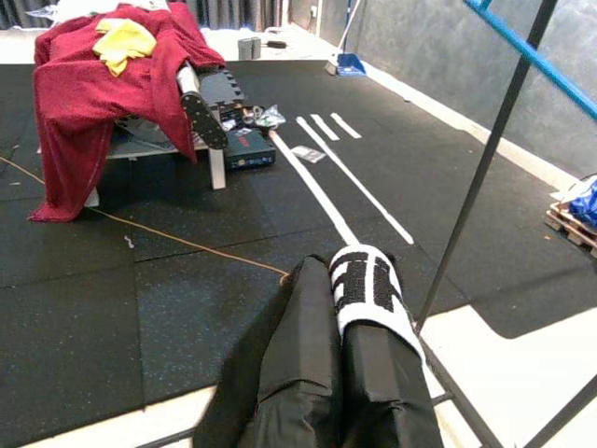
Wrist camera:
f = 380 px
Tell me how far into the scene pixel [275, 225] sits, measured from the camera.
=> About 129.9 centimetres.
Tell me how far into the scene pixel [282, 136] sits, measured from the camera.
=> About 182.5 centimetres.
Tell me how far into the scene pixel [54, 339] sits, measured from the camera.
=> About 89.2 centimetres.
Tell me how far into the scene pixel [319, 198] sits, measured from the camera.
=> About 144.8 centimetres.
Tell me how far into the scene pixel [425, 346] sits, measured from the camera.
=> About 84.4 centimetres.
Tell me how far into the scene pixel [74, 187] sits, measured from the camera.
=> About 113.4 centimetres.
